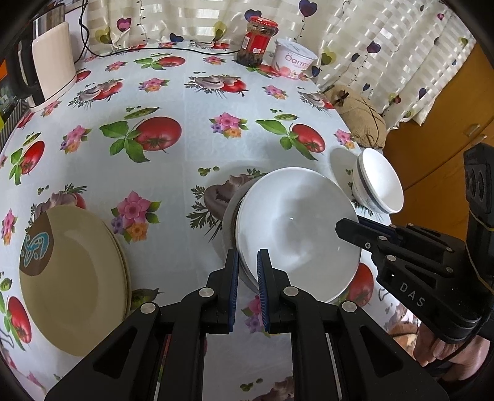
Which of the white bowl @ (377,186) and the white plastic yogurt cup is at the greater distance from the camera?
The white plastic yogurt cup.
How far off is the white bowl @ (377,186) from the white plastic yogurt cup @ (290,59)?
35.1cm.
